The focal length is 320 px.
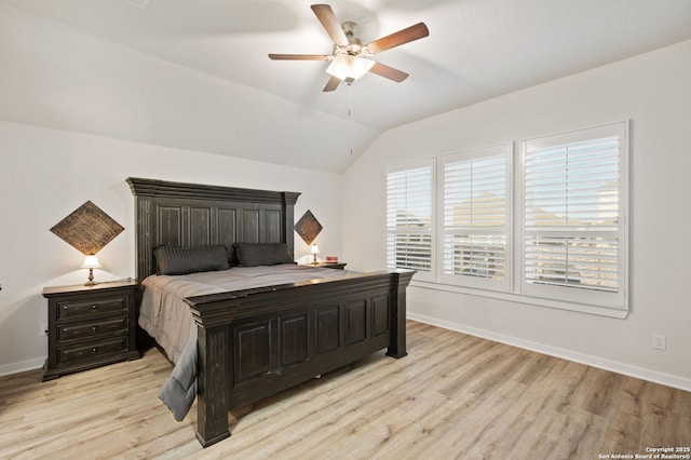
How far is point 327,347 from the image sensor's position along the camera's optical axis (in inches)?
107

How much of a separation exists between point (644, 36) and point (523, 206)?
1.70 metres

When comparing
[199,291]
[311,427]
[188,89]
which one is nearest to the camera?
[311,427]

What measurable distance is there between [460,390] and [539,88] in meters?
3.22

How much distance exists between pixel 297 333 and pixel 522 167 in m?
3.01

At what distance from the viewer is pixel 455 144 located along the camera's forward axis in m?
4.24

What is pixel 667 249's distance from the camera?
279cm

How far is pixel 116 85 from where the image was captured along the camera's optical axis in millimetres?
3066

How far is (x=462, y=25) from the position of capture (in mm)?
2486

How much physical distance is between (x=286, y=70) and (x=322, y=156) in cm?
206

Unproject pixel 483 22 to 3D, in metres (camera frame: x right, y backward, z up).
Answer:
(1.05, -2.45, 1.58)

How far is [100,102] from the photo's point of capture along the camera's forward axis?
10.3 feet

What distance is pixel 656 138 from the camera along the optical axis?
285 cm

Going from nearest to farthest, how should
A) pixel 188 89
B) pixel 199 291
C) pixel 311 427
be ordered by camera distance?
pixel 311 427 → pixel 199 291 → pixel 188 89

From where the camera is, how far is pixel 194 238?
4.09m

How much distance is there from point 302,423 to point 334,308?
89 centimetres

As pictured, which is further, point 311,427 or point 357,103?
point 357,103

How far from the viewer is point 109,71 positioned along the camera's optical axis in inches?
115

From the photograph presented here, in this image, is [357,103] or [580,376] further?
[357,103]

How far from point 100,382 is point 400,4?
3878mm

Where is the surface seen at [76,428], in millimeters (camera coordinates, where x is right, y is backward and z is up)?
(-1802, -2150, -1325)

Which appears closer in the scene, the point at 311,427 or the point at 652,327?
the point at 311,427

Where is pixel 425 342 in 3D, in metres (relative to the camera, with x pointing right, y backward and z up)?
(0.94, -3.74, -1.31)
